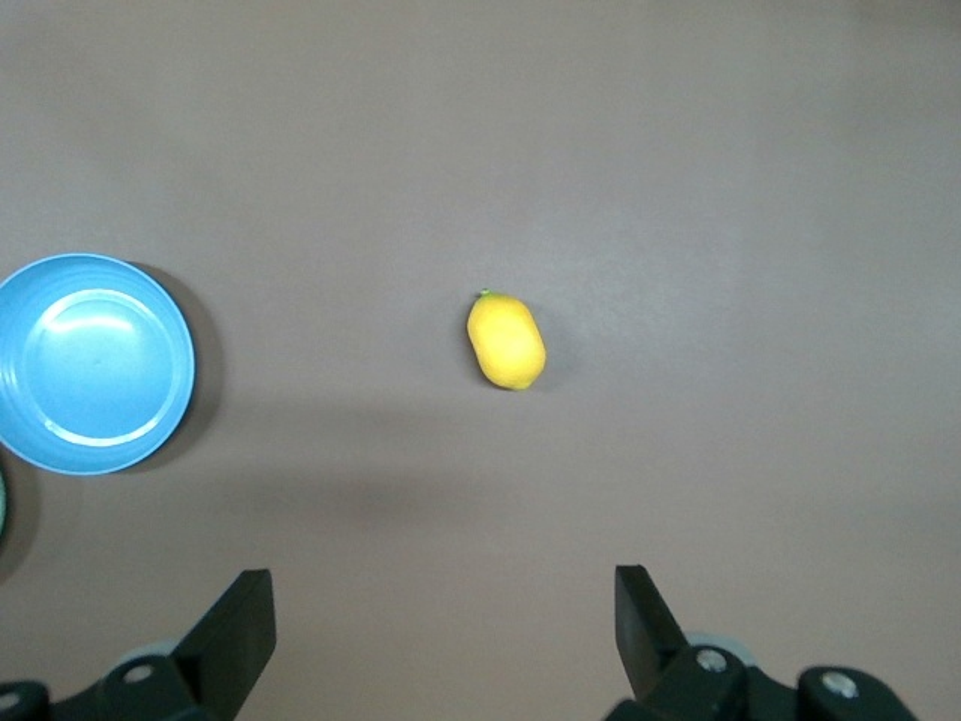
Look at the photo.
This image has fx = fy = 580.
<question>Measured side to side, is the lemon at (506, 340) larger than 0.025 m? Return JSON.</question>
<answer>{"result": true}</answer>
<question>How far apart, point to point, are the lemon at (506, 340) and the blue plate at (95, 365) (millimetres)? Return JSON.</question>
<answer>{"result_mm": 383}</answer>
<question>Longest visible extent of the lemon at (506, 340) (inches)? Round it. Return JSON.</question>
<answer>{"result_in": 4}</answer>
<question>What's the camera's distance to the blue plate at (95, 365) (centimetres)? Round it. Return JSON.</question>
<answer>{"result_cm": 53}</answer>
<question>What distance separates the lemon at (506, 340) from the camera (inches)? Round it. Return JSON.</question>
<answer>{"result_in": 19}</answer>
